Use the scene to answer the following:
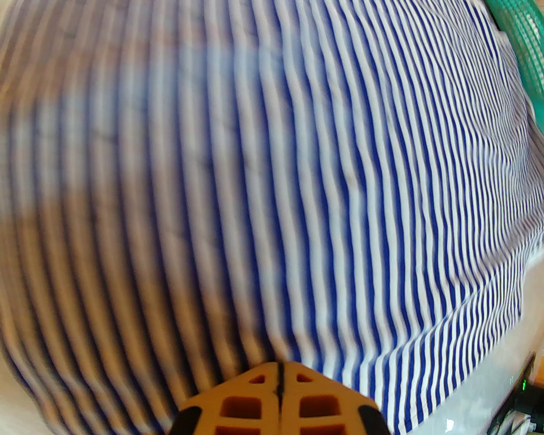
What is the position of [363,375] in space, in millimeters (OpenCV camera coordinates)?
(40, 66, 108)

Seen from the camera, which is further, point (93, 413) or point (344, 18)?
point (344, 18)

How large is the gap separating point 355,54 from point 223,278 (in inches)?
4.13

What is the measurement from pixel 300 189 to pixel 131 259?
5.8 centimetres

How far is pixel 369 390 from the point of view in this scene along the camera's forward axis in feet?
0.36

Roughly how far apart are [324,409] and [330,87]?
0.11 m

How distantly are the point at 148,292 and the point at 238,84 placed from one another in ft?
0.23

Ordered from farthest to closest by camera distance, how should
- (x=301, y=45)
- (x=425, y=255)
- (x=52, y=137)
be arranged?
(x=425, y=255)
(x=301, y=45)
(x=52, y=137)

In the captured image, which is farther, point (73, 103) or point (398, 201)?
point (398, 201)

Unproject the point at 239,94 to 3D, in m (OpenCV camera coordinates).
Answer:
(-0.010, -0.042, 0.085)

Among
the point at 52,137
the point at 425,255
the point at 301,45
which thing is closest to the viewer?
the point at 52,137

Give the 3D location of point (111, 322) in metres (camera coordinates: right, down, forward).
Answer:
(-0.048, 0.029, 0.071)

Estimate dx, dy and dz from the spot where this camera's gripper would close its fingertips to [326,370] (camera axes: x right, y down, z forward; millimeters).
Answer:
(26, 11, 8)

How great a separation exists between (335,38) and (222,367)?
5.30 inches

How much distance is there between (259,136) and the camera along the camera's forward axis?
0.289 feet

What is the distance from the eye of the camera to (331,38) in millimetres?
98

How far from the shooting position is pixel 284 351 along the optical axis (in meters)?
0.09

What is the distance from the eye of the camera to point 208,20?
7.8 centimetres

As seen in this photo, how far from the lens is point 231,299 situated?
0.284ft

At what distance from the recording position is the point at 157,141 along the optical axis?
0.08m

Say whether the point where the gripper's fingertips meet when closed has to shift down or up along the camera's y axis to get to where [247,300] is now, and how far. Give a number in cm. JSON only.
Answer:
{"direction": "up", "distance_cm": 2.2}

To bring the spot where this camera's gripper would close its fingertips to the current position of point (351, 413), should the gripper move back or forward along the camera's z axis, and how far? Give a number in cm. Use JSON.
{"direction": "back", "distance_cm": 3.5}

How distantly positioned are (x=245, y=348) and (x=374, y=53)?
0.13 meters

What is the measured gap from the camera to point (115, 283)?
2.84 inches

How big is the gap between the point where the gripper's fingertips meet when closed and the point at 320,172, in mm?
68

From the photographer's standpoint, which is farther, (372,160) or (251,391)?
(372,160)

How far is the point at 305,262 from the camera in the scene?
9.6 centimetres
